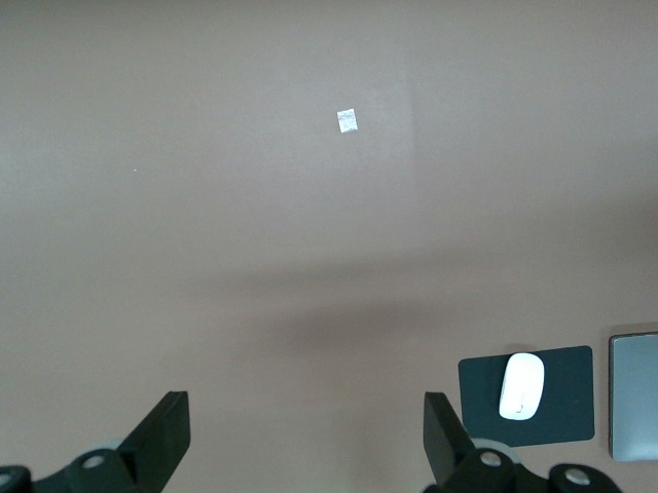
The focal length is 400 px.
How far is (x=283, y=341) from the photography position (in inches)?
24.93

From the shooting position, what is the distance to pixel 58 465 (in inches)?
27.22

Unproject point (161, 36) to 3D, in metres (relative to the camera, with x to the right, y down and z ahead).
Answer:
(-0.239, -0.302, 0.555)

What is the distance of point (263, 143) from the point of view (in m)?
0.578

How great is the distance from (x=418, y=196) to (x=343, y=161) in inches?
4.77

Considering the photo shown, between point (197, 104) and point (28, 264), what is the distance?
0.374 m

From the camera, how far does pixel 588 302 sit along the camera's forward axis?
60.6 cm

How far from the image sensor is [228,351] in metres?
0.640

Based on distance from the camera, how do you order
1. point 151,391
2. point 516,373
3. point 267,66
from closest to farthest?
point 267,66, point 516,373, point 151,391

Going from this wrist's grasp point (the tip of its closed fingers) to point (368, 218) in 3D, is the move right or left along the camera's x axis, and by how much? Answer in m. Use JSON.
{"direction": "right", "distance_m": 0.064}

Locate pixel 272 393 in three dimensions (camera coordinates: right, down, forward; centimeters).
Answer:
(-9.7, 23.4, 65.1)

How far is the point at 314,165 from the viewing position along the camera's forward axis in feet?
1.907

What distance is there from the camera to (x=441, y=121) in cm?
56.4

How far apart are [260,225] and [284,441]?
0.366m

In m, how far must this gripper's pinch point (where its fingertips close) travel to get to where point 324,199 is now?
0.448

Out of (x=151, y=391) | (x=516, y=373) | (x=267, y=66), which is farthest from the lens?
(x=151, y=391)

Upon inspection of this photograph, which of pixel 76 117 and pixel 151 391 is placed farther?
pixel 151 391

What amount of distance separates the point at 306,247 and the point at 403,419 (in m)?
0.327

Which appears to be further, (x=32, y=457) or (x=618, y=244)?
(x=32, y=457)

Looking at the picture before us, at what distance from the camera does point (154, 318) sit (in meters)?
0.634

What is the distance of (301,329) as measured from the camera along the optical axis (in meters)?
0.628

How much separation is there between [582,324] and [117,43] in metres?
0.805

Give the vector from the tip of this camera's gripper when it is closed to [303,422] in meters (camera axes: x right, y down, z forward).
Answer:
(-0.037, 0.223, 0.495)

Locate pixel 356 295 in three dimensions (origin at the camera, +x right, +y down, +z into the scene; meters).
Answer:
(0.037, 0.068, 0.615)

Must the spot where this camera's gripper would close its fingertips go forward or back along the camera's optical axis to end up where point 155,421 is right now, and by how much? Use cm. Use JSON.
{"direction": "back", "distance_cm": 3.9}

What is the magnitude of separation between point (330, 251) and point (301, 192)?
0.097m

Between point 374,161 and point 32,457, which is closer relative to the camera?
point 374,161
